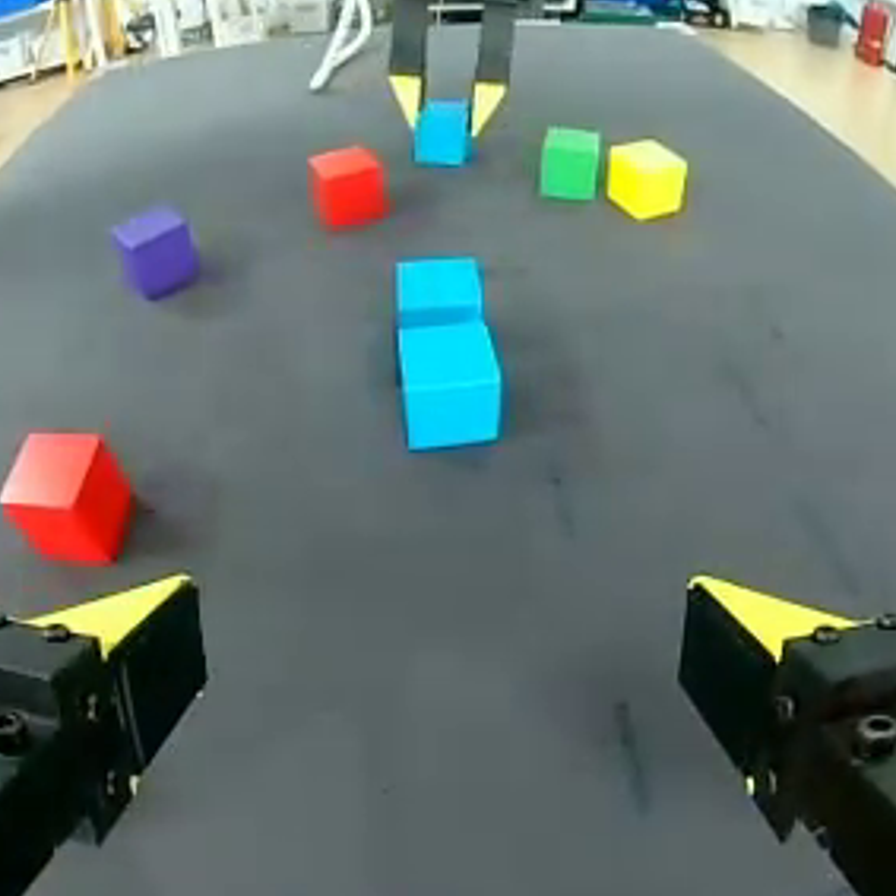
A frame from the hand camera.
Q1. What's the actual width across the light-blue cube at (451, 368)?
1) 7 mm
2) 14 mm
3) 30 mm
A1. 3) 30 mm

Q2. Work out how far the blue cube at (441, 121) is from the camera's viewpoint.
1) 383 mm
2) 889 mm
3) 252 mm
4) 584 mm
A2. 1) 383 mm

